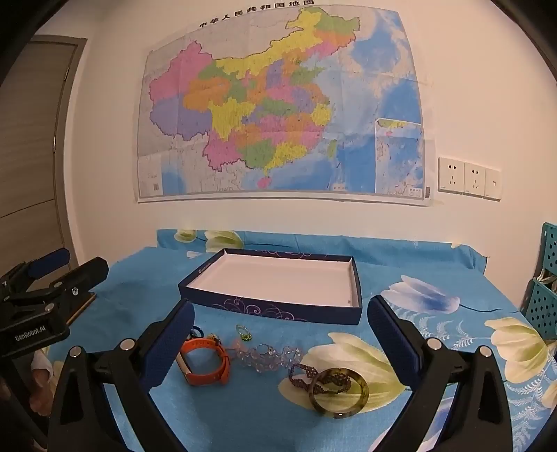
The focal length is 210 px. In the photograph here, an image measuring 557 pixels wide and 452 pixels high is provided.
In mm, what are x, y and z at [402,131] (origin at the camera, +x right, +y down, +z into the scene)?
(298, -265, 408)

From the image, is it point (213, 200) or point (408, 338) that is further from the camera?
point (213, 200)

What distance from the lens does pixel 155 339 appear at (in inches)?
2.63

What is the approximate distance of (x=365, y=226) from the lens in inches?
19.81

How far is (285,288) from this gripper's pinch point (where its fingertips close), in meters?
0.256

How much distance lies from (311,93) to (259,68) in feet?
0.549

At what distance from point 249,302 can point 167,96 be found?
27.25 inches

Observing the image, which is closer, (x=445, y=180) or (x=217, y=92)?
(x=445, y=180)

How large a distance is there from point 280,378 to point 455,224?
562 mm

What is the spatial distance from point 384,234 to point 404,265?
9.6 centimetres

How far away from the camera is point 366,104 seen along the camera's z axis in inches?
16.09

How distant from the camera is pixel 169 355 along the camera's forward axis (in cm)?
7.3

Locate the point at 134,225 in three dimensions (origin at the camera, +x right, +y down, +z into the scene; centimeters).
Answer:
(-57.2, -5.8, 70.0)

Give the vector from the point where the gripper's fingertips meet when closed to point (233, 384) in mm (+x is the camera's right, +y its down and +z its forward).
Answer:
(-51, 118, 59)

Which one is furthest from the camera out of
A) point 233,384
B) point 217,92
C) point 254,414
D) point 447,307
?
point 217,92

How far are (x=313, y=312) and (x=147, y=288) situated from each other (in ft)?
1.057

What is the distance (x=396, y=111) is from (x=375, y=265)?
38.3 centimetres

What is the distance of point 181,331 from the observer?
0.285ft

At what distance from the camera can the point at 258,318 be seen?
0.987 ft

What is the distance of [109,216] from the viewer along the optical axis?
0.737 metres

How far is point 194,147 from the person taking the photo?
54.8 cm

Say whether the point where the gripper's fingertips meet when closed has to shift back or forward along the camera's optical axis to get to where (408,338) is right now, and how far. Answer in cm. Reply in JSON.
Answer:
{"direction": "back", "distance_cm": 6.3}

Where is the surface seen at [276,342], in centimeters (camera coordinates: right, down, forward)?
(-0.5, 13.1, 25.4)

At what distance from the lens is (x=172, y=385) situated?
6.86 inches

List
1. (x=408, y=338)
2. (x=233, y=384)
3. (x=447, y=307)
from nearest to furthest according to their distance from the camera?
(x=408, y=338) < (x=233, y=384) < (x=447, y=307)

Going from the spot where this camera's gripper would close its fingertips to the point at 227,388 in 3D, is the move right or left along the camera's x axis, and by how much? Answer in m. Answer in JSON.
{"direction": "left", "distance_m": 0.057}

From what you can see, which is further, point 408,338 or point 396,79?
point 396,79
